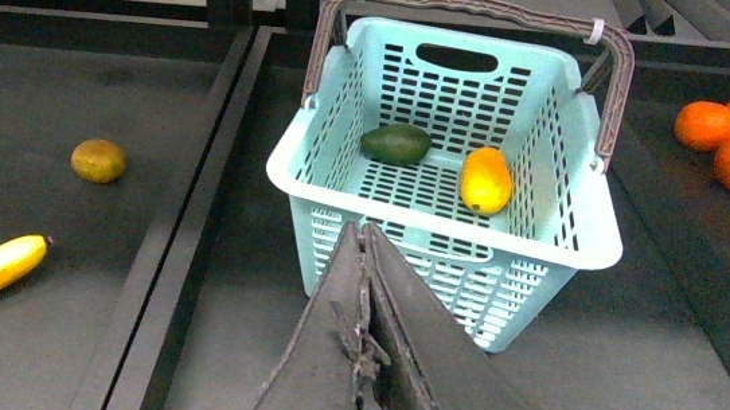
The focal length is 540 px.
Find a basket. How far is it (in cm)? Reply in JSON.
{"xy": [511, 96], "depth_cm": 72.2}
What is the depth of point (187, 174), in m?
0.643
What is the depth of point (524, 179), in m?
0.667
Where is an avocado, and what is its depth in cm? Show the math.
Location: (391, 143)
Edges: (360, 144), (430, 144)
Apparent size = 430 - 360 = 70 px
True size ≈ 9.7 cm
Depth = focal length · true size / apparent size = 540 · 9.7 / 70 = 74.8 cm
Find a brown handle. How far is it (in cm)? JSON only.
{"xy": [613, 38], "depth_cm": 47.0}
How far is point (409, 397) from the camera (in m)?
0.071
